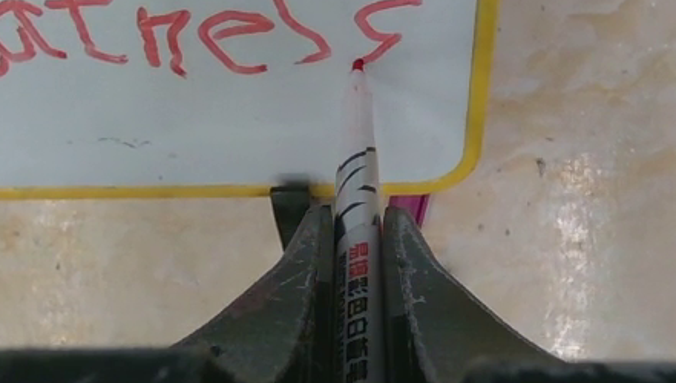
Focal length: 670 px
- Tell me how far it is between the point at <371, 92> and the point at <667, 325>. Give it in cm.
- 14.5 centimetres
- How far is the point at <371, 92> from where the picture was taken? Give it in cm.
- 19.0 centimetres
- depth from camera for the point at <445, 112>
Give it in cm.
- 19.4 centimetres
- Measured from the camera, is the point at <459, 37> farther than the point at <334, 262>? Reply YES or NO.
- YES
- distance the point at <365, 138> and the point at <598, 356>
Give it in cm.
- 14.4 centimetres
